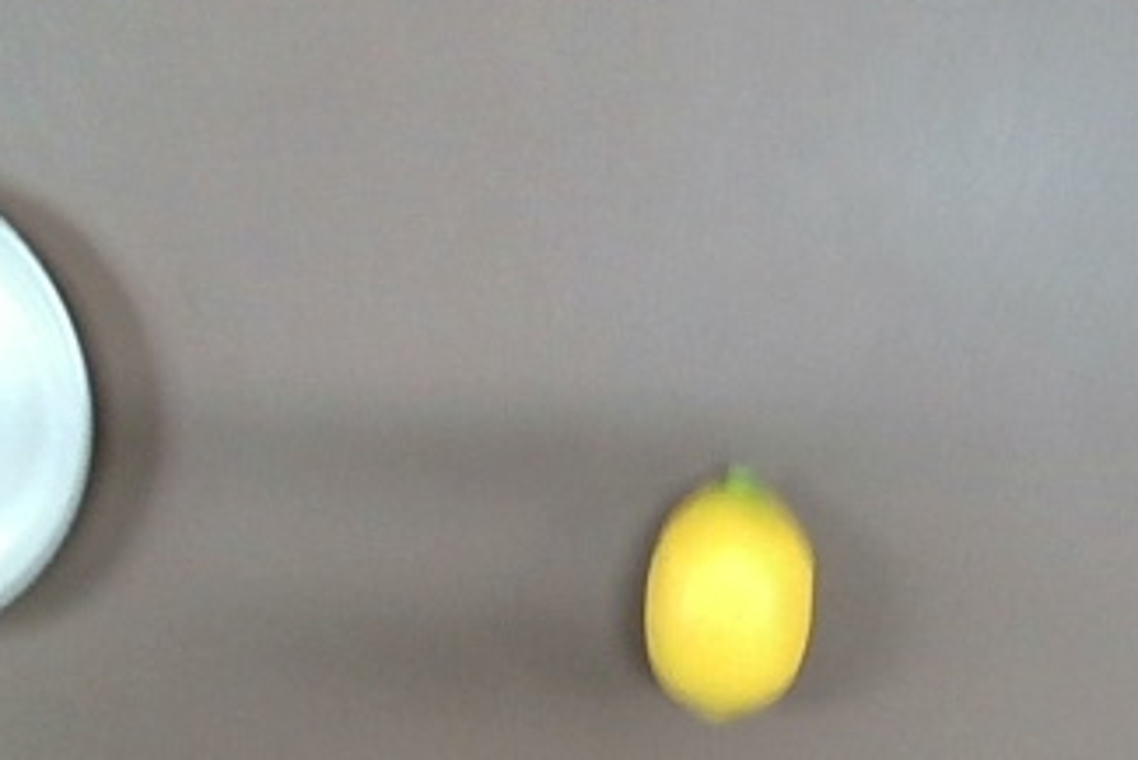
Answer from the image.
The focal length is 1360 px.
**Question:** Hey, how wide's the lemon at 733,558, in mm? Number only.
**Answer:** 58

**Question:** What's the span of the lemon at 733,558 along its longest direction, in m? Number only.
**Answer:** 0.087

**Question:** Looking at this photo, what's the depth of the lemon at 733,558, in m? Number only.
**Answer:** 0.463

